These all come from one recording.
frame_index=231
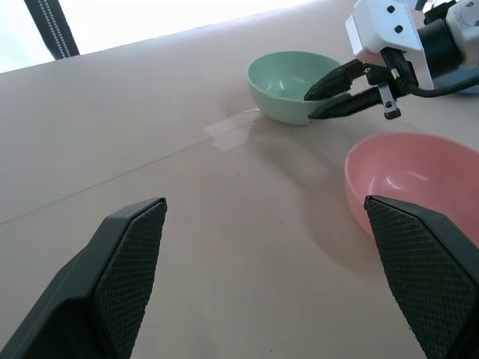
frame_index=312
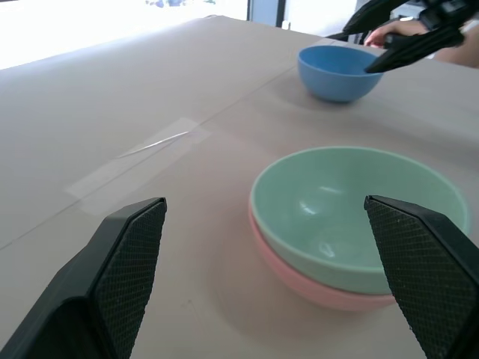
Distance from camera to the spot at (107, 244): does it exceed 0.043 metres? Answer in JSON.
{"estimate": true}
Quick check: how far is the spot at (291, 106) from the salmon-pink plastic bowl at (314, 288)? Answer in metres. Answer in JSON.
{"estimate_m": 0.329}
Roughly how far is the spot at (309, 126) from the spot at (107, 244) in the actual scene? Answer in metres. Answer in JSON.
{"estimate_m": 0.375}
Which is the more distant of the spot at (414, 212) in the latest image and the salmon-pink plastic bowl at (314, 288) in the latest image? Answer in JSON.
{"estimate": "salmon-pink plastic bowl at (314, 288) in the latest image"}
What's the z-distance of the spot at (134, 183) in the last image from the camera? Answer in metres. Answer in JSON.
{"estimate_m": 0.314}
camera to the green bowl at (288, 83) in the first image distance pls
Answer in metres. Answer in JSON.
{"estimate_m": 0.417}
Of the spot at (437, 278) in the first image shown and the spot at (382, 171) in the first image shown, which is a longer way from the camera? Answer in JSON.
{"estimate": "spot at (382, 171) in the first image shown"}
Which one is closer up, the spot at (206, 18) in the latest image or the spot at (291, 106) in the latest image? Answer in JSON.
{"estimate": "spot at (291, 106) in the latest image"}
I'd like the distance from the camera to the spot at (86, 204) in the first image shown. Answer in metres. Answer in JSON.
{"estimate_m": 0.303}
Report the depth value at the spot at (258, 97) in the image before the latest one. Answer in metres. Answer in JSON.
{"estimate_m": 0.360}
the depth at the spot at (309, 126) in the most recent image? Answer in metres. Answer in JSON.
{"estimate_m": 0.408}
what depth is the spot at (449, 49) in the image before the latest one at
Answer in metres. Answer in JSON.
{"estimate_m": 0.248}
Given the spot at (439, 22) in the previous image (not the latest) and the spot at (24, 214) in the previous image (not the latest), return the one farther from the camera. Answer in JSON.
{"estimate": "spot at (24, 214) in the previous image (not the latest)"}
